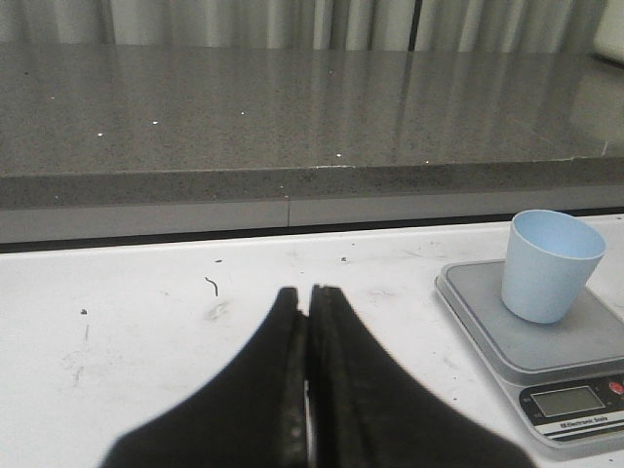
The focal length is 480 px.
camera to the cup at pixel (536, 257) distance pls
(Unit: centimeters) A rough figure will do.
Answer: Close to 39 centimeters.
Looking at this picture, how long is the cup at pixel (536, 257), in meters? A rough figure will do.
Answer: I'd put the cup at pixel (536, 257) at 0.10 meters.
